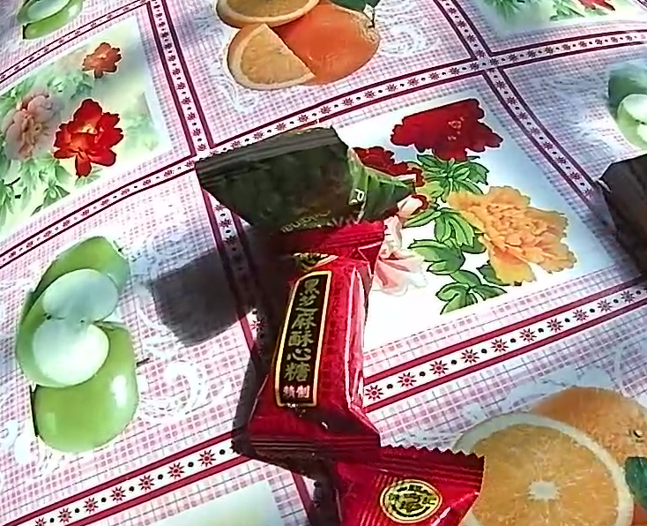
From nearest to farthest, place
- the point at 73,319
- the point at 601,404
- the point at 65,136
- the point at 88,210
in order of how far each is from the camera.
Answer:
the point at 601,404 < the point at 73,319 < the point at 88,210 < the point at 65,136

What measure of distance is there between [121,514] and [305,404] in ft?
0.203

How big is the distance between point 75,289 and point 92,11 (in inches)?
7.19

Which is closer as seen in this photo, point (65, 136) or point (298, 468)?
point (298, 468)

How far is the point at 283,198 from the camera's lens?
0.500 ft

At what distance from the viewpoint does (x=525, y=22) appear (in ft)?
0.750

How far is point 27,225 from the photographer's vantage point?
216 mm

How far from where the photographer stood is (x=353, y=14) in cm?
23.6

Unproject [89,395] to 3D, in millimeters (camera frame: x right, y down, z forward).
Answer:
(-74, 37, 156)

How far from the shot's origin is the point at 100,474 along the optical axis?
0.138m

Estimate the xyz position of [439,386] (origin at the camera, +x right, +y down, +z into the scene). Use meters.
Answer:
(0.031, 0.033, 0.140)

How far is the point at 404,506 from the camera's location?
0.342 feet

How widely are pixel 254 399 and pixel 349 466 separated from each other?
0.125 feet

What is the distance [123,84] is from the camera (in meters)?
0.238

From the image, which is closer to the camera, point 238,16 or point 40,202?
point 40,202

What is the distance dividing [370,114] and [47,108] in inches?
6.26

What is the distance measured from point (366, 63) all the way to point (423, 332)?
130 millimetres

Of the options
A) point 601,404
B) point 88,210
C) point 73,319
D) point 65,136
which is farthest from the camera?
point 65,136

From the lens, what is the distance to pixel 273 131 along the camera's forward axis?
217 mm

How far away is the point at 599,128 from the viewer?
0.663 ft

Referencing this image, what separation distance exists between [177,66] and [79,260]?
102 mm

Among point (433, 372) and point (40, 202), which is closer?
point (433, 372)

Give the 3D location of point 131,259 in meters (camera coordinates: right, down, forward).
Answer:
(-0.069, -0.004, 0.188)
